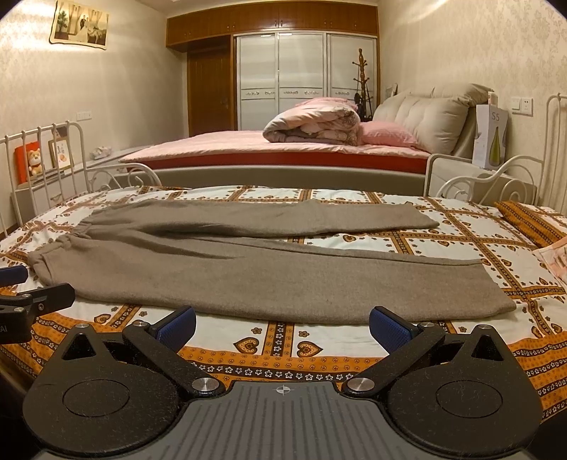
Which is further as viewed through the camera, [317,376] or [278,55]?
[278,55]

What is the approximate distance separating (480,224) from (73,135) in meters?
3.167

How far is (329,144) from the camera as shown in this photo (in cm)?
135.5

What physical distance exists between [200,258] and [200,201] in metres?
0.280

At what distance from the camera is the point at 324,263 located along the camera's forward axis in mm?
395

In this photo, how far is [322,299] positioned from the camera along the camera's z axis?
0.319 m

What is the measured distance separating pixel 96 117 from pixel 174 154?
1.932m

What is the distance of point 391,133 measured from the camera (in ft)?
4.439

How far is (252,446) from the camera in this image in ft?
0.125

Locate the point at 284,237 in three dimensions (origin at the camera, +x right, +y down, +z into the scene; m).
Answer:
(0.002, -0.011, 0.481)

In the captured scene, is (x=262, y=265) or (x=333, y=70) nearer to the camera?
(x=262, y=265)

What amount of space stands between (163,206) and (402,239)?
22.21 inches

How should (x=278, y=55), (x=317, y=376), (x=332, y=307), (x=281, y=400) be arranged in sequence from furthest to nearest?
(x=278, y=55) > (x=332, y=307) > (x=317, y=376) > (x=281, y=400)

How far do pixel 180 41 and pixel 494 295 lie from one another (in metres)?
4.859

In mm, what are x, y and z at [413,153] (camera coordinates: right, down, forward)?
(694, -487, 1238)

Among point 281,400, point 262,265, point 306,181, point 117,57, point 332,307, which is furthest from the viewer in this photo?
point 117,57

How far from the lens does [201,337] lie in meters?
0.264

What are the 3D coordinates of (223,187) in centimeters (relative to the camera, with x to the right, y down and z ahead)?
(-19.0, -17.8, 80.9)

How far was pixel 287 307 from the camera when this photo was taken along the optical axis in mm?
304

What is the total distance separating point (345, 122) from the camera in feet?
4.317

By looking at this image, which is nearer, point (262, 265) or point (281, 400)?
point (281, 400)

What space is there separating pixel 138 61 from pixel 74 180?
2.218m

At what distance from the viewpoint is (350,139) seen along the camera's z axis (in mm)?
1366
